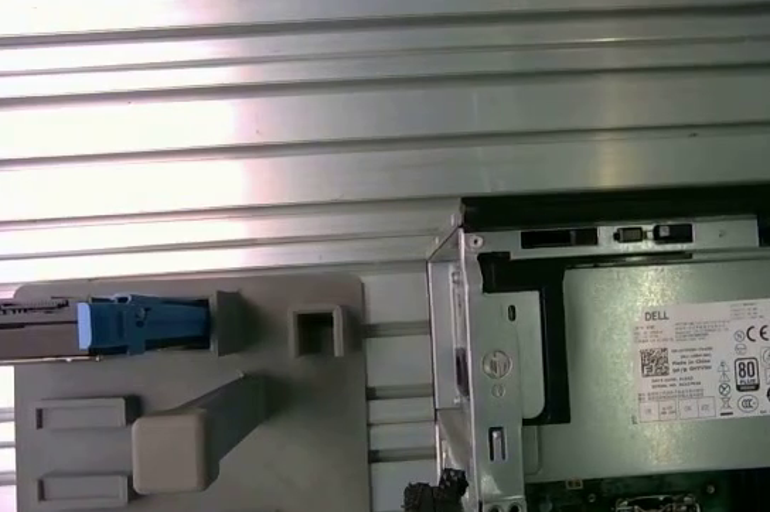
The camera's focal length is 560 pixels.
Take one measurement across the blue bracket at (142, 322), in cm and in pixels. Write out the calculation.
Physical size ≈ 2.4 cm
Edges: (142, 296), (142, 352)
Size in the image = 352 − 296 = 56 px
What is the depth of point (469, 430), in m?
0.195
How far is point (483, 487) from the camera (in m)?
0.185
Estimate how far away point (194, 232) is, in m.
0.357
